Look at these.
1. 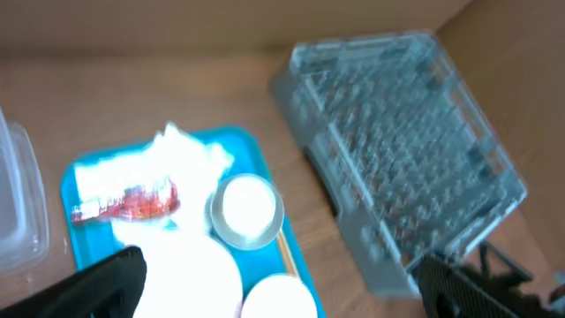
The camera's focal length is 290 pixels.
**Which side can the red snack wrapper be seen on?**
left

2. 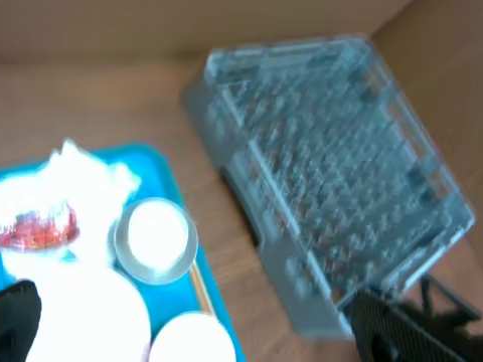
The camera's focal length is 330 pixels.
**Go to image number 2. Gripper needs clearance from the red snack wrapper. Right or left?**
right

